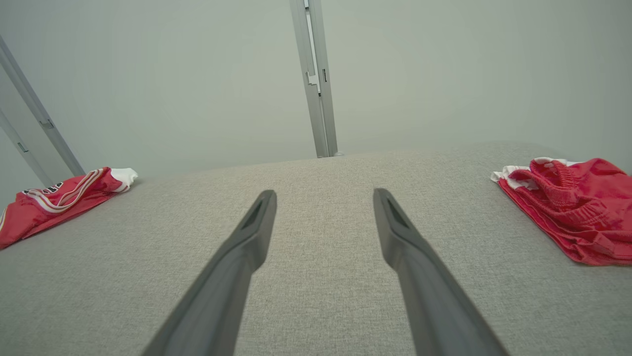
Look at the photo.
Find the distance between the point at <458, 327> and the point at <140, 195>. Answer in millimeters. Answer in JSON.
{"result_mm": 531}
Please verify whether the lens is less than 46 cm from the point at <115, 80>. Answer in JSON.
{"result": false}
